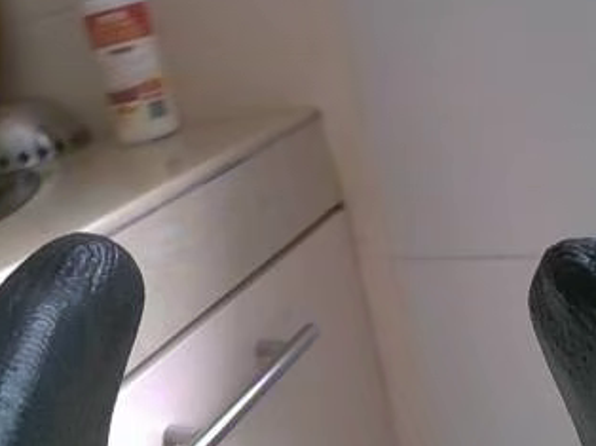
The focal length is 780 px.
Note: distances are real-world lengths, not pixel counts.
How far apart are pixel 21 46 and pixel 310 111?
32.8 centimetres

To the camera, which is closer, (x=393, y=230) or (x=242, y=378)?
(x=242, y=378)

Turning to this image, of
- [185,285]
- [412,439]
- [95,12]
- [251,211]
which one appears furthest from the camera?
[412,439]

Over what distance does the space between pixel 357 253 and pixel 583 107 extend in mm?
217

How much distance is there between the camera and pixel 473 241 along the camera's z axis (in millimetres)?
583

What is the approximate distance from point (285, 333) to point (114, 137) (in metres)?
0.259

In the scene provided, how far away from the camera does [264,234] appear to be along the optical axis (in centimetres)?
52.5

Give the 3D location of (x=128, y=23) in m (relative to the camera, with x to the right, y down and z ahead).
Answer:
(-0.131, -0.153, 0.586)

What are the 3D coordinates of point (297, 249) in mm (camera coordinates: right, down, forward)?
(-1, 19, 556)

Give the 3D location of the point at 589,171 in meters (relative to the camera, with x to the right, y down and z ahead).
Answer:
(0.195, -0.035, 0.519)

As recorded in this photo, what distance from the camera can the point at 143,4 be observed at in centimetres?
59.7

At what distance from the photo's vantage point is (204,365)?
464mm

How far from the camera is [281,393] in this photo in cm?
53.5

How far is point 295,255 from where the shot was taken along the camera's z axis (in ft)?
1.816

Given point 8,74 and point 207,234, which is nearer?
point 207,234

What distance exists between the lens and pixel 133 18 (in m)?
0.588

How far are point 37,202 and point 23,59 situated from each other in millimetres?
320

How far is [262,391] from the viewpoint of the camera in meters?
0.476

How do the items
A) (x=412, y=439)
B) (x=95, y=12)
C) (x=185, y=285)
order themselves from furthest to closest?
(x=412, y=439)
(x=95, y=12)
(x=185, y=285)

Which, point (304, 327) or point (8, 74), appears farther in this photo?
point (8, 74)

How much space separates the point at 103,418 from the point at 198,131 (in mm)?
528

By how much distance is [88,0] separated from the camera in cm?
58.9

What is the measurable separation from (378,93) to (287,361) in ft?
0.697
